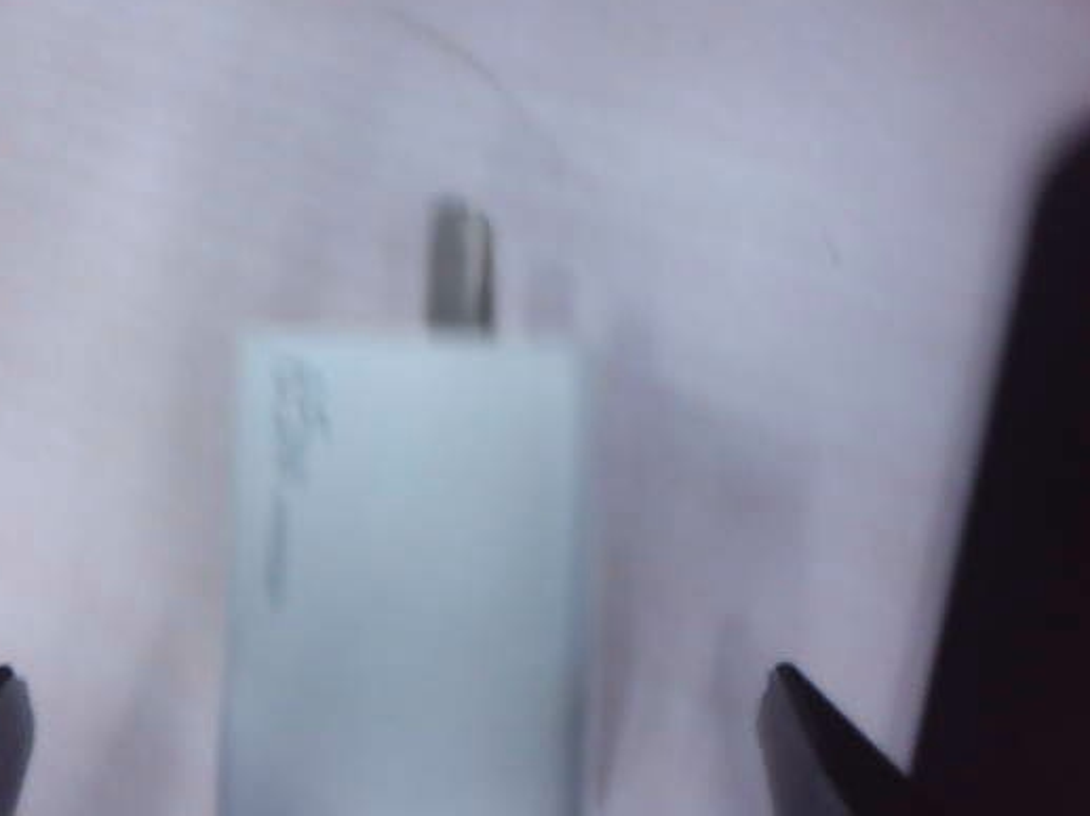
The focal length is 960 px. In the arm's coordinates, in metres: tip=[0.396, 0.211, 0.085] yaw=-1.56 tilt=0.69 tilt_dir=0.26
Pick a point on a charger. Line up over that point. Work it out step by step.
Charger: pixel (412, 566)
Spot straight below the gripper: (420, 657)
Error right in the image ~ -0.002 m
Error up in the image ~ 0.010 m
Image right, in the arm's axes = (cos(yaw), sin(yaw)) = (cos(-1.56), sin(-1.56)) = (0.011, -1.000)
Image up, in the arm's axes = (-sin(yaw), cos(yaw)) = (1.000, 0.011)
Move = error right * image right + error up * image up = -0.002 * (0.011, -1.000) + 0.010 * (1.000, 0.011) = (0.010, 0.002) m
Goal = tip + move = (0.396, 0.211) + (0.010, 0.002) = (0.406, 0.213) m
Length of the move = sqrt(0.010**2 + 0.002**2) = 0.010 m
Lined up before the move (within 0.02 m)? 0.010 < 0.02, so yes
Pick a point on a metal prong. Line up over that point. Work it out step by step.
Metal prong: pixel (462, 266)
Spot straight below the gripper: (420, 657)
Error right in the image ~ -0.004 m
Error up in the image ~ 0.049 m
Image right, in the arm's axes = (cos(yaw), sin(yaw)) = (cos(-1.56), sin(-1.56)) = (0.011, -1.000)
Image up, in the arm's axes = (-sin(yaw), cos(yaw)) = (1.000, 0.011)
Move = error right * image right + error up * image up = -0.004 * (0.011, -1.000) + 0.049 * (1.000, 0.011) = (0.049, 0.005) m
Goal = tip + move = (0.396, 0.211) + (0.049, 0.005) = (0.445, 0.216) m
Length of the move = sqrt(0.049**2 + 0.005**2) = 0.049 m
Lined up before the move (within 0.02 m)? 0.049 >= 0.02, so no
